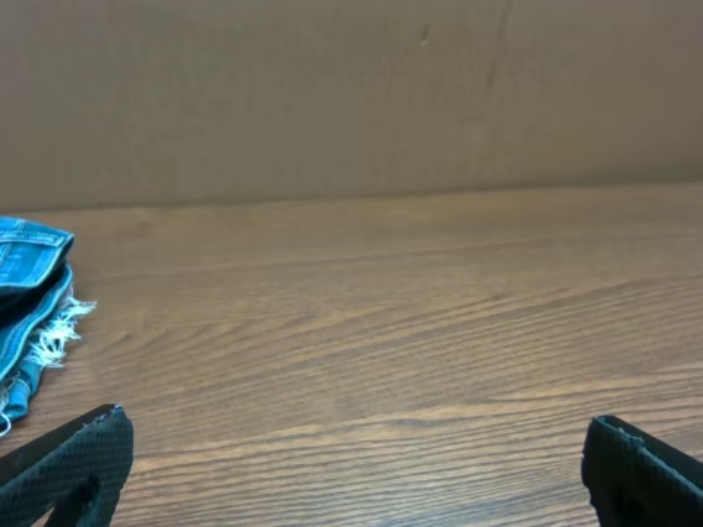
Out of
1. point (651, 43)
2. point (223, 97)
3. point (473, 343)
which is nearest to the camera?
point (473, 343)

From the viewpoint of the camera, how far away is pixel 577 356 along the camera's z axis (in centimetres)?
37.6

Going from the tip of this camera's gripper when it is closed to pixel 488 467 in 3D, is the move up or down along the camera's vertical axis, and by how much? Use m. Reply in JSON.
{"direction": "down", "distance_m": 0.089}

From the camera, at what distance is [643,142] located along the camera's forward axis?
0.71 metres

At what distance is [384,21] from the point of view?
524mm

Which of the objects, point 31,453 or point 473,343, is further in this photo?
point 473,343

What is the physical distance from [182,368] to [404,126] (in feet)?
1.33

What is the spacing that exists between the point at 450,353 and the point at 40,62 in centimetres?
48.7

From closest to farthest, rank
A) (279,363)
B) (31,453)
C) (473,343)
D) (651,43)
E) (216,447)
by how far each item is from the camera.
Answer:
(31,453) < (216,447) < (279,363) < (473,343) < (651,43)

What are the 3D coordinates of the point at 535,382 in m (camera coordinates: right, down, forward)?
(0.136, 0.089, 0.349)

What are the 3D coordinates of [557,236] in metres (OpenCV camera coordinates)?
(0.247, -0.032, 0.564)

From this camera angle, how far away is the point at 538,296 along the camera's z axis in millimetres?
450

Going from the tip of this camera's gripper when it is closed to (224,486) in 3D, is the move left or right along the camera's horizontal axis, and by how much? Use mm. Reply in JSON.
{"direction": "left", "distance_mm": 72}

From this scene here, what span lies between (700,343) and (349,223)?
36.7 cm

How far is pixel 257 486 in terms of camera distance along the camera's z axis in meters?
0.27

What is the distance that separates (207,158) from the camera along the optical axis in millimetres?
571

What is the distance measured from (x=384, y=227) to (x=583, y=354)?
264 millimetres

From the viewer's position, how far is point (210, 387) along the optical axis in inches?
13.07

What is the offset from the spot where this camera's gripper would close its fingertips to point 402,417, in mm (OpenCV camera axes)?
(33, 69, 220)

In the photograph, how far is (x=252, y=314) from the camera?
0.41 meters

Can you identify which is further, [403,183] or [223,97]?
[403,183]

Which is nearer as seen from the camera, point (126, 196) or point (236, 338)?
point (236, 338)

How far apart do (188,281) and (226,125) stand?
0.679 ft

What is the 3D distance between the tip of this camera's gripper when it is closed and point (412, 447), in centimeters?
21.9

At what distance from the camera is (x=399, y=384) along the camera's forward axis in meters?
0.34

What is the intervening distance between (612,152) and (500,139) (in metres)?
0.20

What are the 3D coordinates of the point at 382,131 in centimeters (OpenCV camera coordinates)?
(4.0, -16.7, 60.0)
